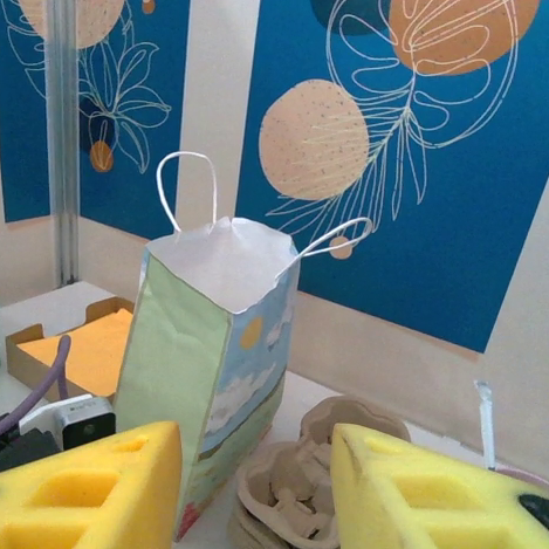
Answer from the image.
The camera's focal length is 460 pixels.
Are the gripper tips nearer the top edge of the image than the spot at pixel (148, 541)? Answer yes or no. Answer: Yes.
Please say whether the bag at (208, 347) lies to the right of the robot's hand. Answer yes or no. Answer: No.
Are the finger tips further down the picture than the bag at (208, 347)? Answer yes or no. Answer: Yes.
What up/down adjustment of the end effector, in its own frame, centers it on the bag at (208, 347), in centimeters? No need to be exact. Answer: down 14
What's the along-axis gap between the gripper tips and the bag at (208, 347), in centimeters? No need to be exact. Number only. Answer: 23
